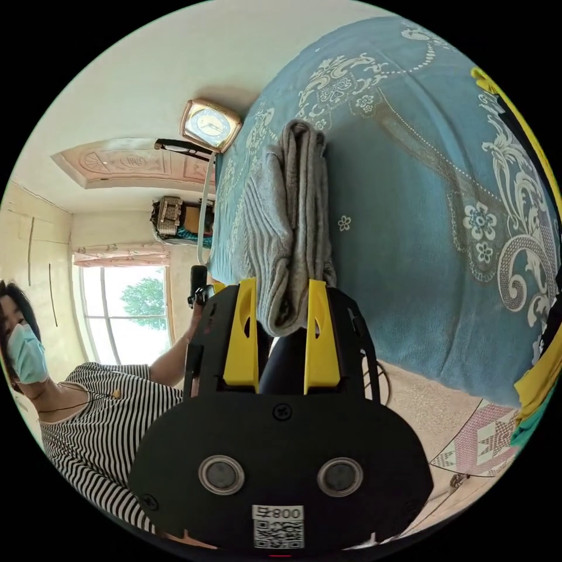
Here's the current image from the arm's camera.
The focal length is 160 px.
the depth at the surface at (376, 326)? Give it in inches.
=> It's roughly 6.0 inches from the lens.
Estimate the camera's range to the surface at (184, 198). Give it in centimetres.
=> It's roughly 170.3 centimetres from the lens.
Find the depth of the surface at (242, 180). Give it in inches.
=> Depth: 20.3 inches.
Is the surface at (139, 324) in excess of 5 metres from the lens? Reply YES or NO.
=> NO
